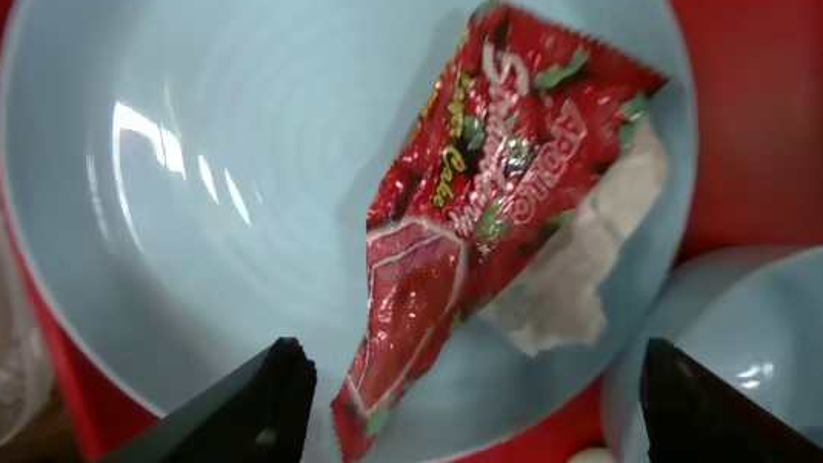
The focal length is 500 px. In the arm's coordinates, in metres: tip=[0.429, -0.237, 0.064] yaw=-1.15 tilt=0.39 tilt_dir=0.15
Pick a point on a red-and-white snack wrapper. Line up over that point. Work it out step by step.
Red-and-white snack wrapper: pixel (477, 202)
Going straight down, the gripper lands at: (459, 305)
Offset right in the image ≈ 0.005 m
Offset up in the image ≈ 0.028 m
Image right, in the arm's axes = (cos(yaw), sin(yaw)) = (cos(-1.15), sin(-1.15)) = (0.408, -0.913)
Image up, in the arm's axes = (-sin(yaw), cos(yaw)) = (0.913, 0.408)
Move = offset right * image right + offset up * image up = 0.005 * (0.408, -0.913) + 0.028 * (0.913, 0.408) = (0.028, 0.007) m
New position = tip + move = (0.429, -0.237) + (0.028, 0.007) = (0.457, -0.230) m
Length of the move = sqrt(0.028^2 + 0.007^2) = 0.029 m
Lined up already (within 0.02 m)? 0.029 >= 0.02, so no
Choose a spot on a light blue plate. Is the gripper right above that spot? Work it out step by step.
Light blue plate: pixel (217, 111)
Going straight down, the gripper lands at: (459, 305)
Offset right in the image ≈ -0.069 m
Offset up in the image ≈ 0.052 m
Image right, in the arm's axes = (cos(yaw), sin(yaw)) = (cos(-1.15), sin(-1.15)) = (0.408, -0.913)
Image up, in the arm's axes = (-sin(yaw), cos(yaw)) = (0.913, 0.408)
Move = offset right * image right + offset up * image up = -0.069 * (0.408, -0.913) + 0.052 * (0.913, 0.408) = (0.019, 0.084) m
New position = tip + move = (0.429, -0.237) + (0.019, 0.084) = (0.448, -0.153) m
Length of the move = sqrt(0.019^2 + 0.084^2) = 0.086 m
Lined up (within 0.02 m)? 0.086 >= 0.02, so no
